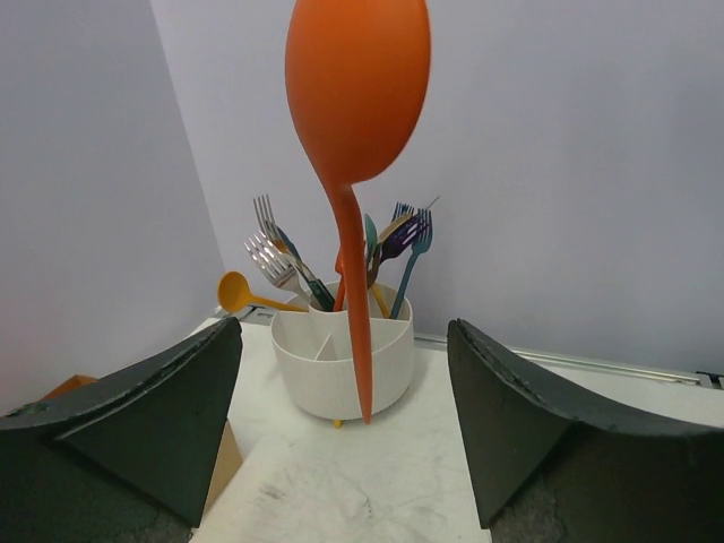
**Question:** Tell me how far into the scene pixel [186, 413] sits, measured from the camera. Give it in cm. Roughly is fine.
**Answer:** 10 centimeters.

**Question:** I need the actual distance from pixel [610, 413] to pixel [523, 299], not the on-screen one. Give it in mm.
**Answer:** 505 millimeters.

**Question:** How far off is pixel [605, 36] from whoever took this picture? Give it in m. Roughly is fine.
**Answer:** 0.39 meters.

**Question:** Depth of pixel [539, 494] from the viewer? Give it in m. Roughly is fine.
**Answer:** 0.08 meters.

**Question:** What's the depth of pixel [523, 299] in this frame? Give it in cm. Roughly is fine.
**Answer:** 55 centimeters.

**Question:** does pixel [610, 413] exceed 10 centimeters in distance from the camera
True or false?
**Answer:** False.

